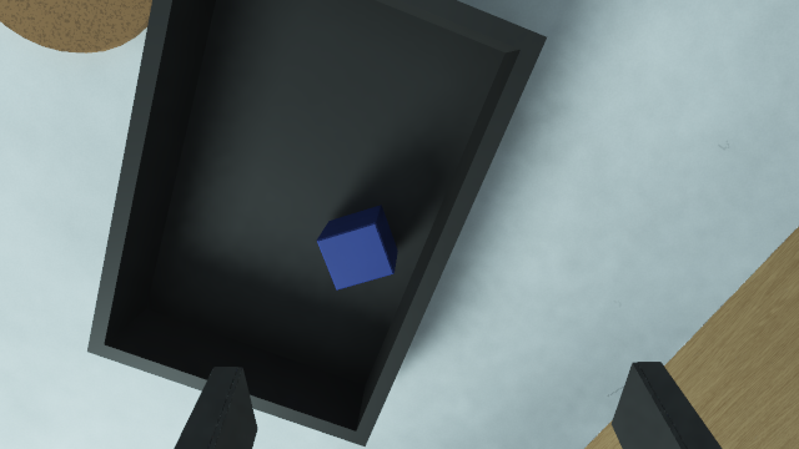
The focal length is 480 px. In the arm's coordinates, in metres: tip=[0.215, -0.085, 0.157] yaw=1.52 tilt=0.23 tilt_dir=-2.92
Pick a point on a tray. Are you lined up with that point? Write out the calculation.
Tray: pixel (286, 164)
Going straight down, the gripper lands at: (433, 286)
Gap right in the image ≈ -0.064 m
Gap up in the image ≈ 0.043 m
Image right, in the arm's axes = (cos(yaw), sin(yaw)) = (cos(1.52), sin(1.52)) = (0.051, 0.999)
Image up, in the arm's axes = (-sin(yaw), cos(yaw)) = (-0.999, 0.051)
Move = gap right × image right + gap up × image up = -0.064 × (0.051, 0.999) + 0.043 × (-0.999, 0.051) = (-0.046, -0.062) m
Target = tip + move = (0.215, -0.085) + (-0.046, -0.062) = (0.169, -0.147) m
Length of the move = √((-0.046)² + (-0.062)²) = 0.077 m
Lined up (within 0.02 m)? 0.077 ≥ 0.02, so no
